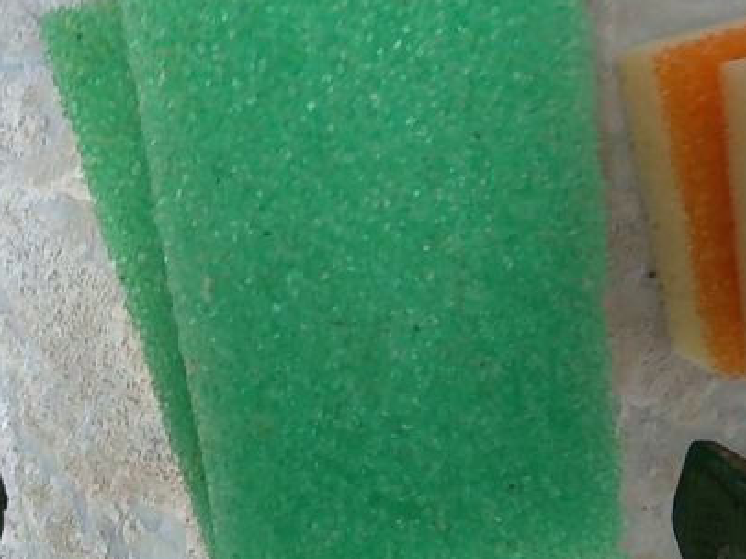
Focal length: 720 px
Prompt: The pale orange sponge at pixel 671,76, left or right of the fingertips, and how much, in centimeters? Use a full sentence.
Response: The horizontal offset in the image from the tool tip to the pale orange sponge at pixel 671,76 is 6.2cm to the right.

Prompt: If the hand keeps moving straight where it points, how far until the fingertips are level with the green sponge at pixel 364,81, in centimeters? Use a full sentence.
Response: In the pointing direction, the distance still to close between the jaws and the green sponge at pixel 364,81 is 3.2cm.

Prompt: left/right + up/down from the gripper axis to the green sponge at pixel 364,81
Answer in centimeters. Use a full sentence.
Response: The alignment correction needed for the green sponge at pixel 364,81 in the end effector's frame is 0.3cm to the right and 4.5cm up.

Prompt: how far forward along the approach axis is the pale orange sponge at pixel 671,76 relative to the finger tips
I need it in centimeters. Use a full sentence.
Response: In the gripper's forward direction, the gap from the tips to the pale orange sponge at pixel 671,76 measures 6.3cm.

